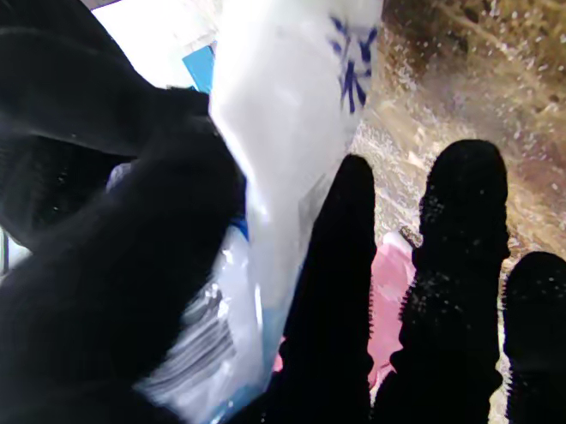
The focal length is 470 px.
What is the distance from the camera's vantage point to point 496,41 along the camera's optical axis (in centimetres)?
10.5

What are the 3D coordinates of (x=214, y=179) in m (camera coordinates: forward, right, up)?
(0.080, -0.012, 0.006)

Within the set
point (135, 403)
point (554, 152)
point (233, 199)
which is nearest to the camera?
point (135, 403)

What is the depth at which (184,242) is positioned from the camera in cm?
7.3

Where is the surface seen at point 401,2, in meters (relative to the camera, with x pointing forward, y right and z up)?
(0.127, 0.032, 0.056)

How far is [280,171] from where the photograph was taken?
8.5 centimetres

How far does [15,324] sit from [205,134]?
4.5 centimetres

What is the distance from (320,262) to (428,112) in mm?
65

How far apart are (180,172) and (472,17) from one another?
7.6cm

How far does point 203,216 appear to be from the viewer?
0.252 feet

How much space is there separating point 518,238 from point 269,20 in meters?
0.101

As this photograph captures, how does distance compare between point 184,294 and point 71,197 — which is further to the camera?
point 71,197

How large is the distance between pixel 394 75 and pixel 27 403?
0.438 feet

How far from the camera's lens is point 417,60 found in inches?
5.30

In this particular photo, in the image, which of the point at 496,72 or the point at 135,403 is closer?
the point at 135,403

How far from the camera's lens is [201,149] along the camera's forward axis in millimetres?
83

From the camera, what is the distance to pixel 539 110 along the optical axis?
10.4cm

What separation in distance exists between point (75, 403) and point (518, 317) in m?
0.093

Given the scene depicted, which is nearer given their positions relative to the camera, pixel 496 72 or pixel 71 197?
pixel 496 72

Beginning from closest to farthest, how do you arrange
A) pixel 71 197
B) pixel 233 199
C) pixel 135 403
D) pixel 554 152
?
pixel 135 403 < pixel 233 199 < pixel 554 152 < pixel 71 197

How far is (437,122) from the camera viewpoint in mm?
143

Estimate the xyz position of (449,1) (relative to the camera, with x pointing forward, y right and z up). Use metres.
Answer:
(0.111, 0.039, 0.049)

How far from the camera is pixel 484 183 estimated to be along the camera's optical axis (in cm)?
9.5
